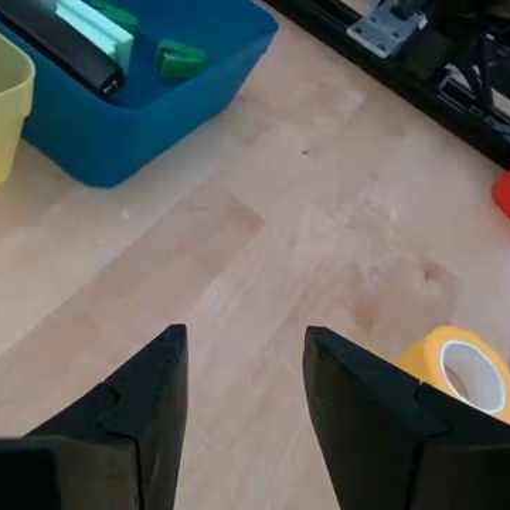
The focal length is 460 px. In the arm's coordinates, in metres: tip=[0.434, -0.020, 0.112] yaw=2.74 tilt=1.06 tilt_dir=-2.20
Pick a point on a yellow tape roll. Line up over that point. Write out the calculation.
Yellow tape roll: pixel (454, 352)
Where the gripper would land: (125, 460)
Offset right in the image ≈ 0.180 m
Offset up in the image ≈ 0.069 m
Image right, in the arm's axes = (cos(yaw), sin(yaw)) = (cos(2.74), sin(2.74)) = (-0.920, 0.391)
Image up, in the arm's axes = (-sin(yaw), cos(yaw)) = (-0.391, -0.920)
Move = offset right × image right + offset up × image up = 0.180 × (-0.920, 0.391) + 0.069 × (-0.391, -0.920) = (-0.193, 0.007) m
Target = tip + move = (0.434, -0.020) + (-0.193, 0.007) = (0.241, -0.013) m
Distance to move = √((-0.193)² + 0.007²) = 0.193 m
Lined up already (within 0.02 m)? 0.193 ≥ 0.02, so no
